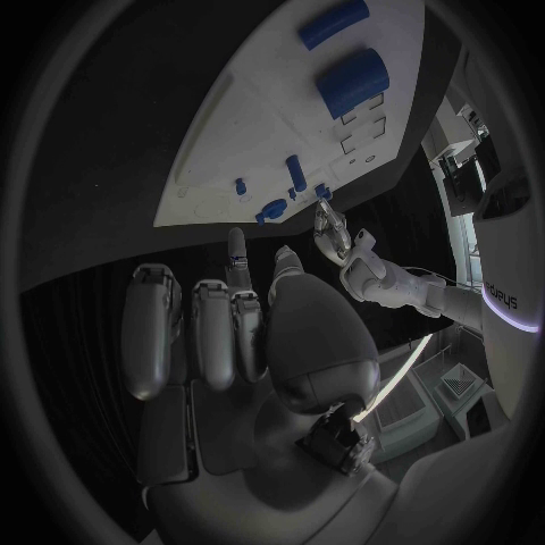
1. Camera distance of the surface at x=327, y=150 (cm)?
20.0 cm
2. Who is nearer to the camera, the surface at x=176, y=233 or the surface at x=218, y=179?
the surface at x=218, y=179
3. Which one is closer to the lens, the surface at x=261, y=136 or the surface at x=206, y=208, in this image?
the surface at x=261, y=136
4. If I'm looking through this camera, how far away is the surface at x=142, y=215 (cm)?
17.5 cm
